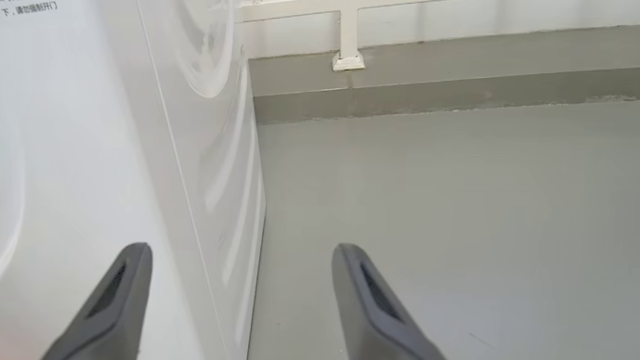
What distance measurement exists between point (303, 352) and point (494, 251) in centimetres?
33.7

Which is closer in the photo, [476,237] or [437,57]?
[476,237]

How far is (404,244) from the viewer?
75.4 centimetres

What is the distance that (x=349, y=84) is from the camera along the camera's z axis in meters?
1.111

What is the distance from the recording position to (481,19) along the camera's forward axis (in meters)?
1.275

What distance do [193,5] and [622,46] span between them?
1120 millimetres

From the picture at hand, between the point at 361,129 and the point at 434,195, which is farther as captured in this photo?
the point at 361,129

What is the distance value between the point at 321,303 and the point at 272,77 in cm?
70.2

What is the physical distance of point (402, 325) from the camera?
0.277 feet

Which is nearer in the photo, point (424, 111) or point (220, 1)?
point (220, 1)

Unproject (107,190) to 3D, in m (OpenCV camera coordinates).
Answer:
(-0.130, 0.005, 0.261)

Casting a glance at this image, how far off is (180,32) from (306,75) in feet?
2.779

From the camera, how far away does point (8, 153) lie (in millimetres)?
260

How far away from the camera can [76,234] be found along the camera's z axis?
280 mm

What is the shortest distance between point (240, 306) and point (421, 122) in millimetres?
724

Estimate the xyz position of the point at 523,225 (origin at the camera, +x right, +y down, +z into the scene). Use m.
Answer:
(0.314, 0.073, 0.786)

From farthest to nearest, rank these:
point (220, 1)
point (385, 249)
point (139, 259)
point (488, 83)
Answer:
point (488, 83) → point (385, 249) → point (220, 1) → point (139, 259)

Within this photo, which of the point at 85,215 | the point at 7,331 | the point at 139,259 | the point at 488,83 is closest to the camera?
the point at 139,259

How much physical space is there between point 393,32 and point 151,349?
1112 millimetres

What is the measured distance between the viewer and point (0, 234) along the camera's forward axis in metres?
0.293

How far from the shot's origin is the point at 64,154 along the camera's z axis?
0.246 metres

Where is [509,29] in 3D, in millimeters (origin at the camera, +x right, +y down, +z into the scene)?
(465, -378, 1289)

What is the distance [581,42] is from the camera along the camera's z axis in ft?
3.998
